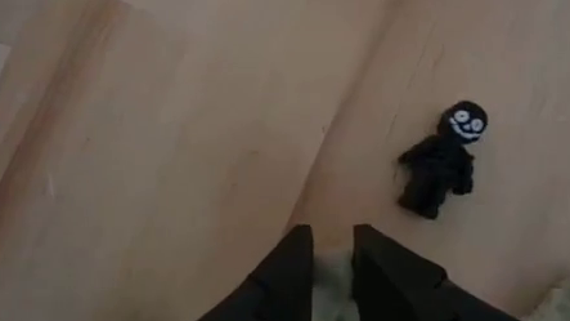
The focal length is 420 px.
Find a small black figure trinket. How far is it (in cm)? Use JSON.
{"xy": [438, 161], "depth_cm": 11.8}
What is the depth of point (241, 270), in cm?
12.1
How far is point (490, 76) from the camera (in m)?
0.131
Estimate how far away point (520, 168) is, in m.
0.130
